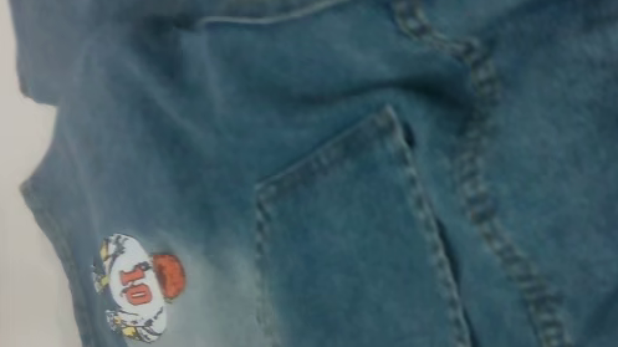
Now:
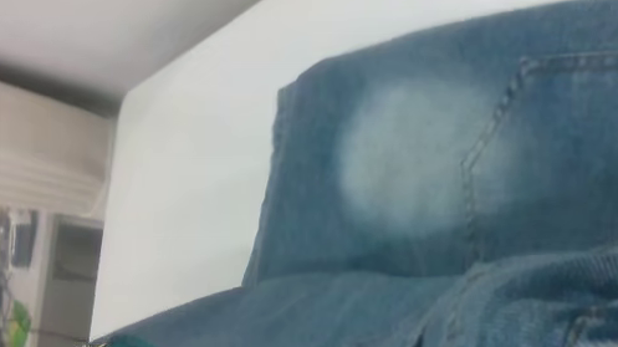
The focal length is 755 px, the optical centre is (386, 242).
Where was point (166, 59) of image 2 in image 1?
out of view
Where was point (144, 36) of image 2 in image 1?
out of view
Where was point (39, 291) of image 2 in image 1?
out of view
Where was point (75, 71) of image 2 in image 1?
out of view
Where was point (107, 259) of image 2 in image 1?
out of view
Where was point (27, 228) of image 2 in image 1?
out of view
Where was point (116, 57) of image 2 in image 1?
out of view
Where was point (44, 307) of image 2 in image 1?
out of view
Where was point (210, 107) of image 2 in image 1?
out of view
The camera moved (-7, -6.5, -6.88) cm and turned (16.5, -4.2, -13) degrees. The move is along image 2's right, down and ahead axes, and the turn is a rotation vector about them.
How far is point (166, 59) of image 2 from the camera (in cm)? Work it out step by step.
In image 1: out of view, so can't triangulate
Depth ≈ 92.8 cm
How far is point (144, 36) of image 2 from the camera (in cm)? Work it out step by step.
In image 1: out of view, so can't triangulate
Depth ≈ 87.2 cm
